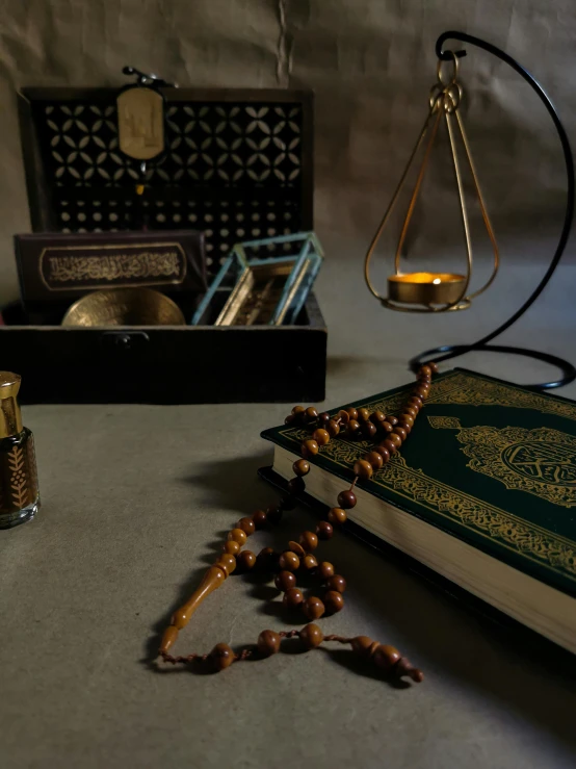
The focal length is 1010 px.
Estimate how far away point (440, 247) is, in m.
0.711
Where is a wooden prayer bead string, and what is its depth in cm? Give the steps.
Pixel: (309, 538)
Endpoints: (221, 669), (430, 363)
Apparent span = √((430 - 221)² + (669 - 363)²) = 371 px
Real span ≈ 14.2 cm
Depth = focal length · real span / apparent span = 1010 · 14.2 / 371 = 38.7 cm
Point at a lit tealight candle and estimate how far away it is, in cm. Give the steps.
Pixel: (425, 288)
Endpoints: (388, 288), (463, 287)
Apparent span = √((463 - 388)² + (288 - 287)²) = 75 px
Real span ≈ 4.1 cm
Depth = focal length · real span / apparent span = 1010 · 4.1 / 75 = 55.2 cm
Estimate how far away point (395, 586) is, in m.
0.395
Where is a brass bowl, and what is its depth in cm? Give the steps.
Pixel: (124, 309)
Endpoints: (68, 310), (179, 308)
Apparent span = √((179 - 68)² + (310 - 308)²) = 111 px
Real span ≈ 6.4 cm
Depth = focal length · real span / apparent span = 1010 · 6.4 / 111 = 58.2 cm
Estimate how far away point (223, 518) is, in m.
0.433
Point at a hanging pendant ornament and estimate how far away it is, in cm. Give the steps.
Pixel: (435, 282)
Endpoints: (424, 311), (451, 51)
Apparent span = √((451 - 424)² + (311 - 51)²) = 261 px
Real span ≈ 14.3 cm
Depth = focal length · real span / apparent span = 1010 · 14.3 / 261 = 55.3 cm
